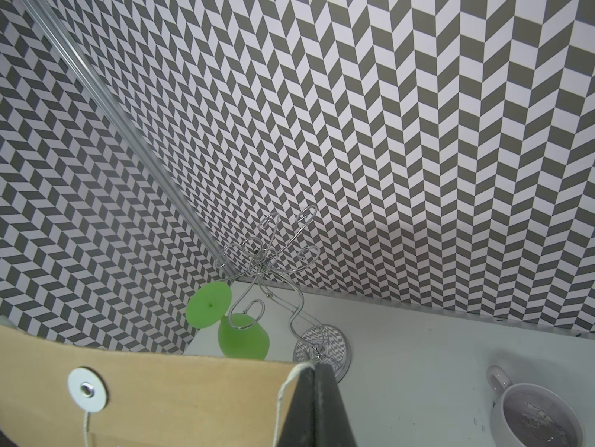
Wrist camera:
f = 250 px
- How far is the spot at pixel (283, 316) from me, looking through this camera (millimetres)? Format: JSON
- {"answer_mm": 723}
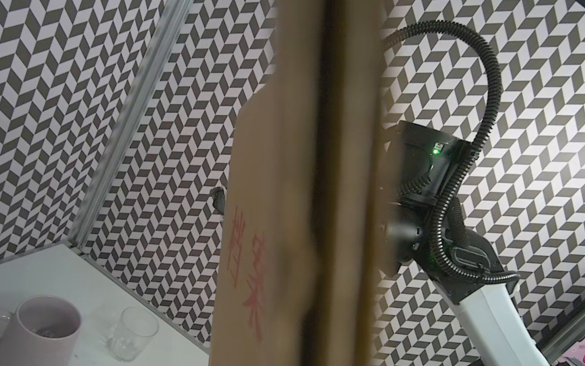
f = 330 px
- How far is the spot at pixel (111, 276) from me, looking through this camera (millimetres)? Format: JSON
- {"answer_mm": 746}
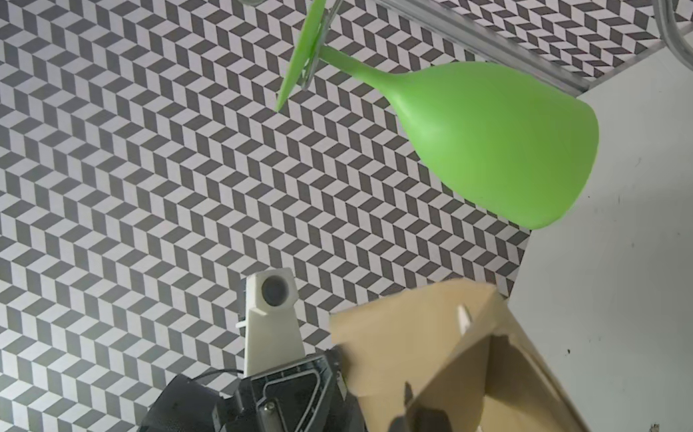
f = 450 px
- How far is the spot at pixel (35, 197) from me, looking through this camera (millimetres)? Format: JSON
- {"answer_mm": 653}
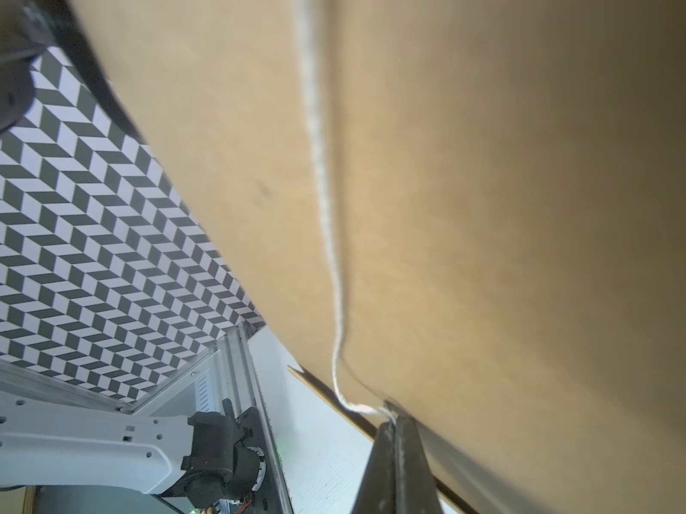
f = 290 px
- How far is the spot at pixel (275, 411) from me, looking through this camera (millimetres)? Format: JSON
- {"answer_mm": 498}
